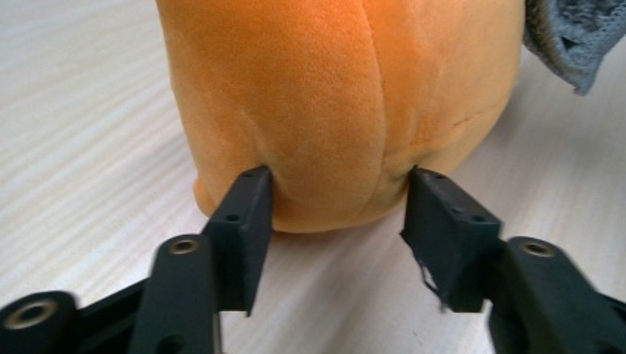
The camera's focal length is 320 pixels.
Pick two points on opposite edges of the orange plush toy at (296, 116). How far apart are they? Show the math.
True size ≈ 11.6 cm
Endpoints: (180, 116), (499, 116)
Apparent size = 499 − 180 = 319 px
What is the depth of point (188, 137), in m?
0.109
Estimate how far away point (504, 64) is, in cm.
11.8
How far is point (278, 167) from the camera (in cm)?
9.3
